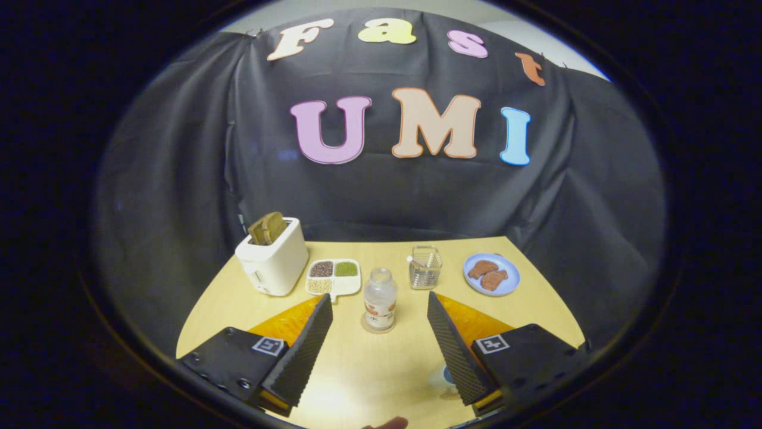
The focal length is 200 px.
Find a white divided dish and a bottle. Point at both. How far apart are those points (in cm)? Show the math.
White divided dish: at (333, 277), depth ~ 48.2 cm
Bottle: at (380, 298), depth ~ 30.3 cm
Offset in the image plane ~ 12.9 cm
Depth offset = 48.2 - 30.3 = 17.9 cm
Straight-line distance = sqrt(offset in the image plane**2 + depth offset**2) = sqrt(12.9**2 + 17.9**2) = 22.1 cm
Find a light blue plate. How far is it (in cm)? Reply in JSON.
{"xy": [506, 287], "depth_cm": 45.0}
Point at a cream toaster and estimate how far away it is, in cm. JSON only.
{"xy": [272, 262], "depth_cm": 37.6}
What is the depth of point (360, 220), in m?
0.800
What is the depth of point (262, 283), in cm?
39.1
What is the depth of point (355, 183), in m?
0.727
